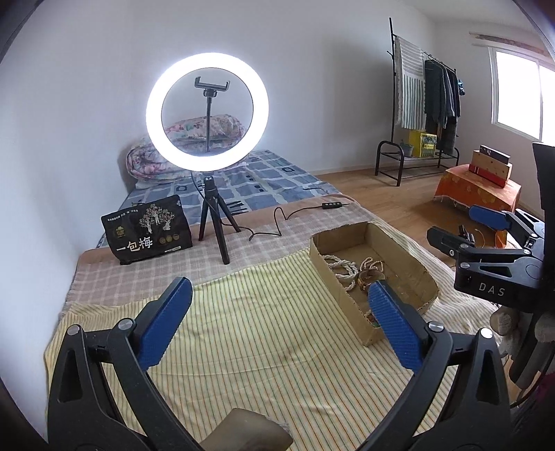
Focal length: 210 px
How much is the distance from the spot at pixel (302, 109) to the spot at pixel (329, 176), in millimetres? 678 millimetres
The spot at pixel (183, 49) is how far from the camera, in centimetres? 108.4 centimetres
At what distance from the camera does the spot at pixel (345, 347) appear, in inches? 11.1 inches
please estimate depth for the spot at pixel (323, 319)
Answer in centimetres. 33.5 centimetres
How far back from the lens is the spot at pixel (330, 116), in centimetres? 174.5 centimetres
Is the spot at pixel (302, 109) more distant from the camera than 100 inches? No
